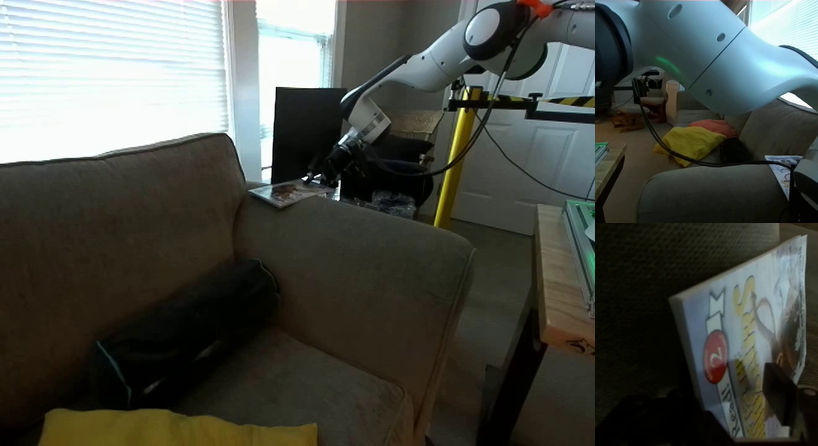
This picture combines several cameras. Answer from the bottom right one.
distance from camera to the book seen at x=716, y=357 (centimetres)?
It's 12.3cm away.

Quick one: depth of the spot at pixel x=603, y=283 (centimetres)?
The camera is 13.0cm from the spot at pixel x=603, y=283.

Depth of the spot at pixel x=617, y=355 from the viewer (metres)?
Roughly 0.154m.

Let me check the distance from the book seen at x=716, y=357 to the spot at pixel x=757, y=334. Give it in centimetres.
5.3cm or so.

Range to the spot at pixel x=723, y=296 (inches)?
4.9in, roughly.

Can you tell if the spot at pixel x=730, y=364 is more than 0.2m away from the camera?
no

